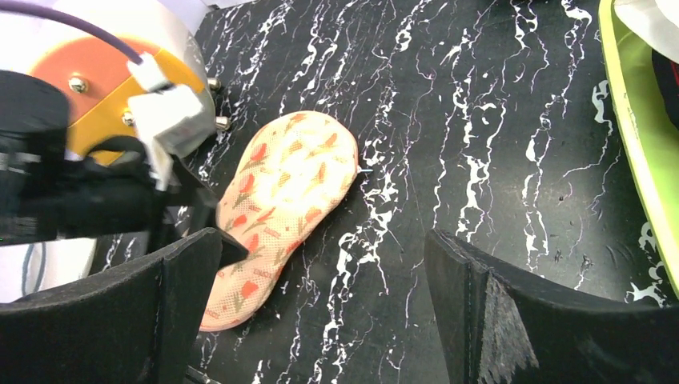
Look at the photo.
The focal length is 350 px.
Q1. Which is the far one, pixel <359, 136> or pixel <210, 105>? Answer in a sentence.
A1. Pixel <210, 105> is the farther one.

Q2. If I'm looking through this camera, how far away is pixel <352, 74>? (Unit: mm) Answer in a sentence.
A2. It's about 531 mm away.

Q3. If you measured from the camera, how much farther would pixel <510, 194> be than pixel <26, 186>? (Unit: mm) Tell me briefly.
A3. By about 138 mm.

Q4. Is pixel <653, 281> in excess of 100 mm from the lens?
A4. Yes.

